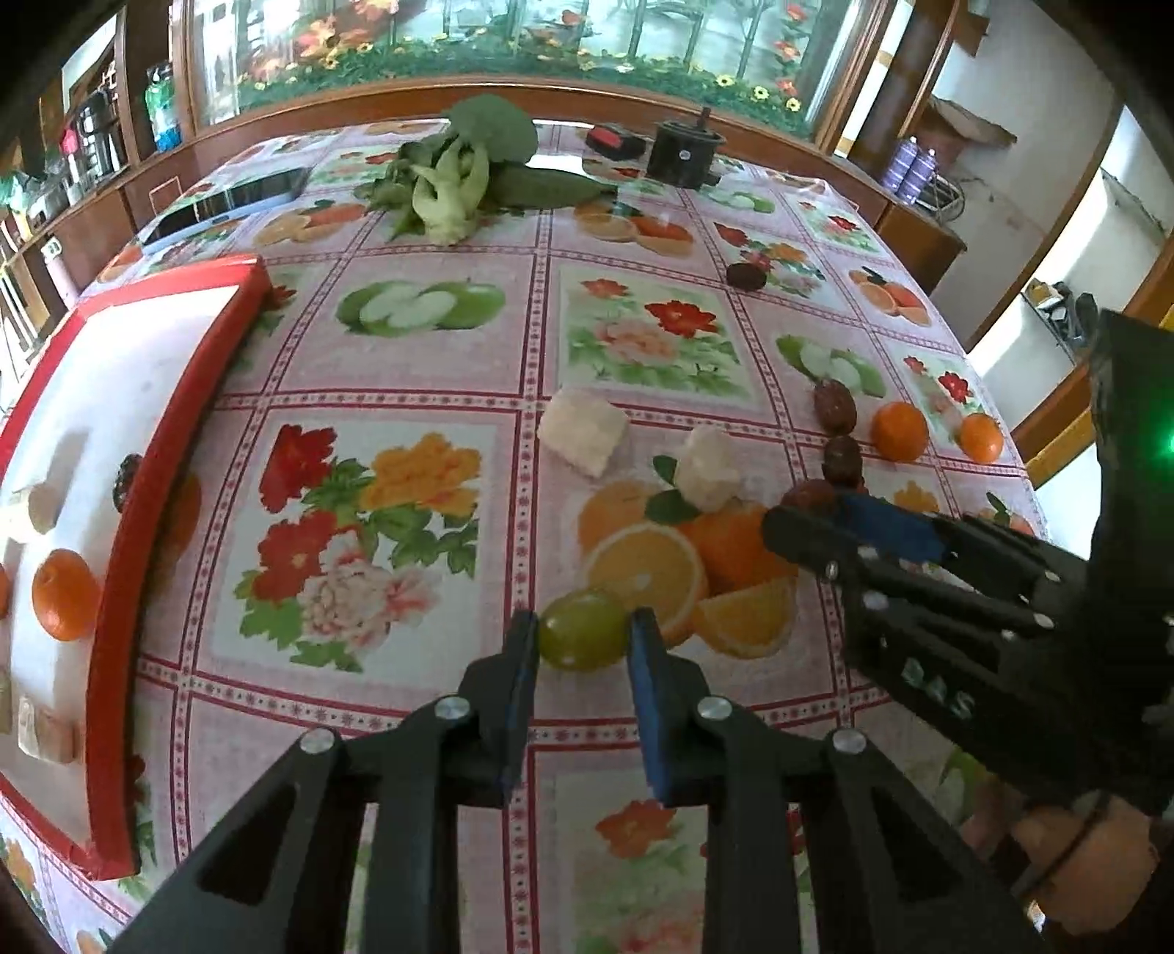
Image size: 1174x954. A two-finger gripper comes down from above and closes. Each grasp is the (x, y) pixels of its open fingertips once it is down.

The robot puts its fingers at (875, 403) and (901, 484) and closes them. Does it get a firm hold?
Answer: Yes

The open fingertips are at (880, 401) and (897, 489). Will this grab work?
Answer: Yes

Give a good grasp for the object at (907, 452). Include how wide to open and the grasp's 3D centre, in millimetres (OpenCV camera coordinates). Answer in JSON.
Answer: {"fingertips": [[858, 403], [921, 481]], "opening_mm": 56, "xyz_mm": [168, -35, 202]}

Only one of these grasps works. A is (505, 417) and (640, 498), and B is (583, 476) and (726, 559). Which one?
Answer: A

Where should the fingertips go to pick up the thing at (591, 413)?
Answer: [[505, 393], [657, 514]]

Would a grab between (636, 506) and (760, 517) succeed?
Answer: No

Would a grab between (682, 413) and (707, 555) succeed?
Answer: Yes

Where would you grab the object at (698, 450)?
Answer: [[646, 472], [745, 483]]

